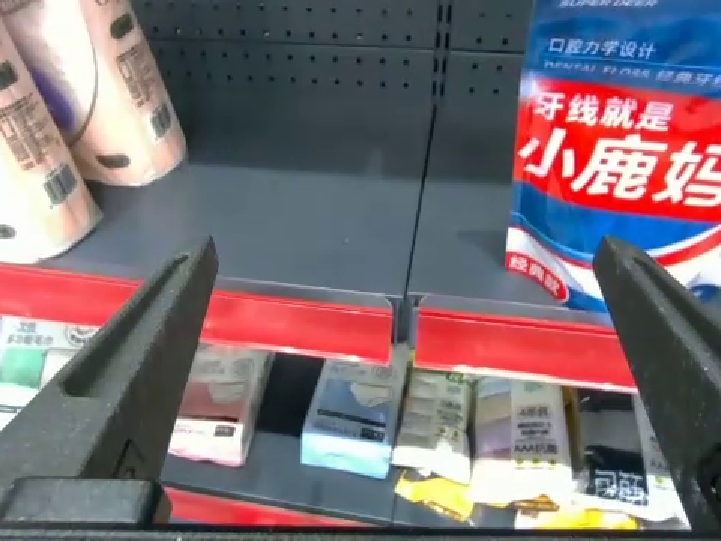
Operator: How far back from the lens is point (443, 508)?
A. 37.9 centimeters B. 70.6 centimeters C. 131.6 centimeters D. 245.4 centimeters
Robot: B.
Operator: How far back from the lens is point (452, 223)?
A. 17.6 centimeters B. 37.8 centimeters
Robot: B.
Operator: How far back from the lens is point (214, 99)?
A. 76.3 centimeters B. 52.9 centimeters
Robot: B.
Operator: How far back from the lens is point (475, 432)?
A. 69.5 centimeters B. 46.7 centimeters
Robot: A.
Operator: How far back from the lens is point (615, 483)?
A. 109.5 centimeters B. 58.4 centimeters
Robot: B.
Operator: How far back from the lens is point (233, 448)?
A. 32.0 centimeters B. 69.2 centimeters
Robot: B.
